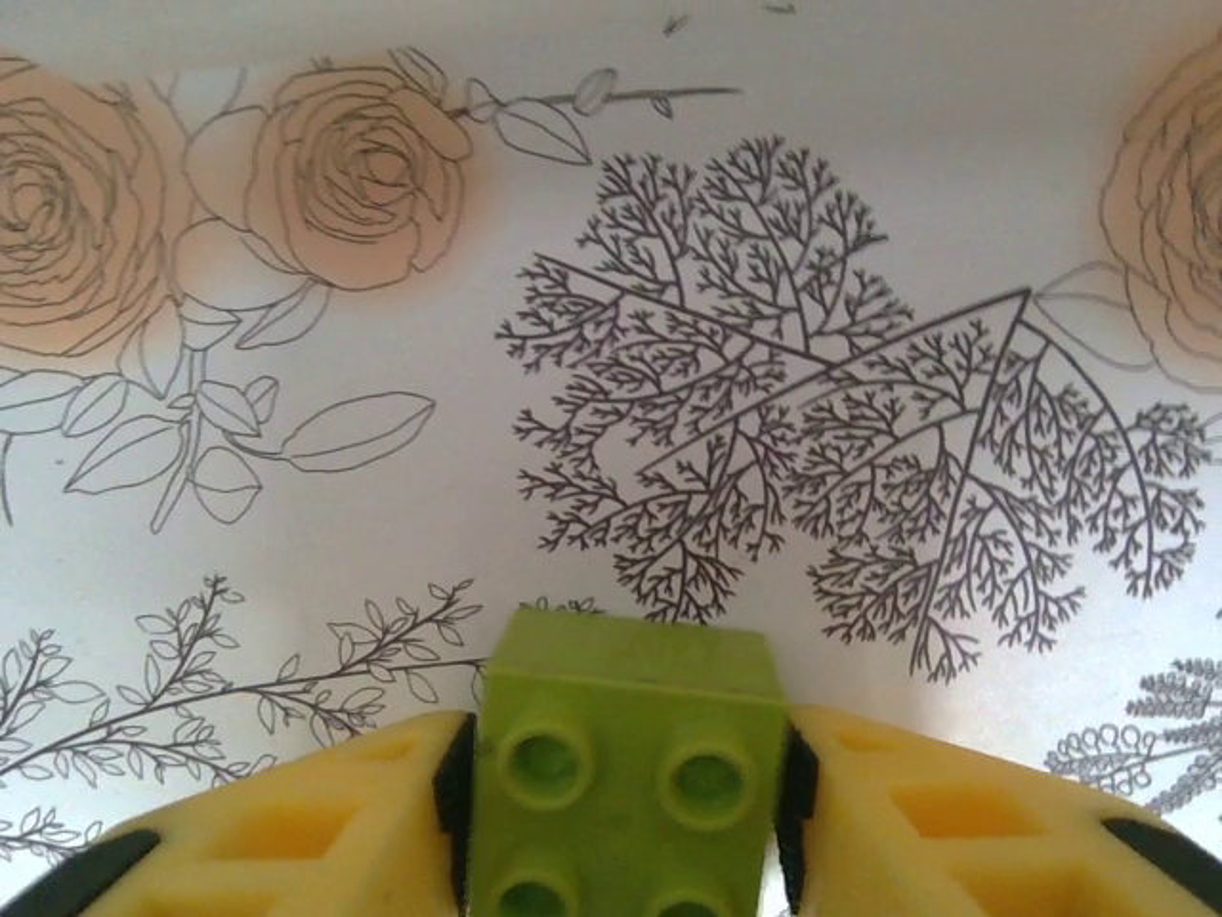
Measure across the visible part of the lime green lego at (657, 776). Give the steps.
Real size ≈ 3.1 cm
Edge pixels: (476, 759), (776, 788)
Size in the image = sqrt((776 - 476)^2 + (788 - 759)^2) = 301 px
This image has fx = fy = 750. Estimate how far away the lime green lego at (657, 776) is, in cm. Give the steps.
Depth = focal length * real size / size in the image = 750 * 3.1 / 301 = 7.7 cm
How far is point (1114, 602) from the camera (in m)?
0.090
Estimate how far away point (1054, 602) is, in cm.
9.0
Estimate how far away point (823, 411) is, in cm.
8.9
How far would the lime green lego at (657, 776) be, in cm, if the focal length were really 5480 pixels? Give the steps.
Depth = focal length * real size / size in the image = 5480 * 3.1 / 301 = 56.4 cm
